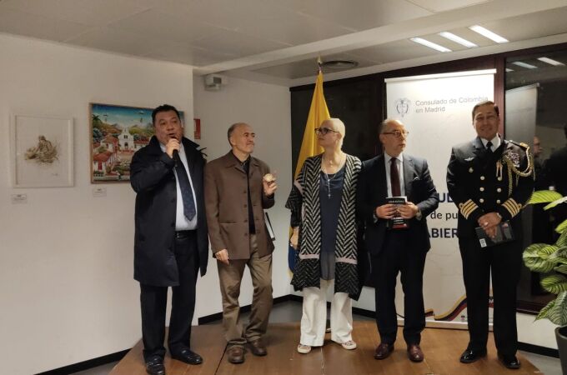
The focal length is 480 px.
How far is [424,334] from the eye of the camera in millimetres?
3887

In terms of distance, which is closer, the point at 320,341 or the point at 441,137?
the point at 320,341

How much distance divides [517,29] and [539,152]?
106 cm

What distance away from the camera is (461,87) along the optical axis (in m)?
4.09

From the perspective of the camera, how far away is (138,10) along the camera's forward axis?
3.01 metres

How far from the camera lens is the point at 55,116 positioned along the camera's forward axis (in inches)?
148

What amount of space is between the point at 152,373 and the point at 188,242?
88cm

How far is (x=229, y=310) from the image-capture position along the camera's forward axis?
335 cm

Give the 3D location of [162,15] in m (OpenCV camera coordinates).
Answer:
(-0.78, -1.11, 3.10)

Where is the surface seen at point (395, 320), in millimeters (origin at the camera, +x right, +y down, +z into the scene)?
(777, 921, 3344)

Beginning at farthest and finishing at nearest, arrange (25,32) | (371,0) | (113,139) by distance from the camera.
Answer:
(113,139), (25,32), (371,0)

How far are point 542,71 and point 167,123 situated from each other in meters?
3.21

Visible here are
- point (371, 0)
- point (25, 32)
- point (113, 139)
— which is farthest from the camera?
point (113, 139)

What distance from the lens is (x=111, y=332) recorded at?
4.12 metres

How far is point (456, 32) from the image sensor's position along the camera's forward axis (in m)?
3.99

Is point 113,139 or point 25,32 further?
point 113,139

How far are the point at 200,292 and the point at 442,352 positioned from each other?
255cm

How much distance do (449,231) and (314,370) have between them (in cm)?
177

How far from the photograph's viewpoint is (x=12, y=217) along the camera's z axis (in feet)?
11.8

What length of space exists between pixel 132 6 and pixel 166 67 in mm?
1515

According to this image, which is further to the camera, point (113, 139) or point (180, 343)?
point (113, 139)

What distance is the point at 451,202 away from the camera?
163 inches

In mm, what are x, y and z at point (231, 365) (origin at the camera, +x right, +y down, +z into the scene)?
(-356, 1215, 3295)
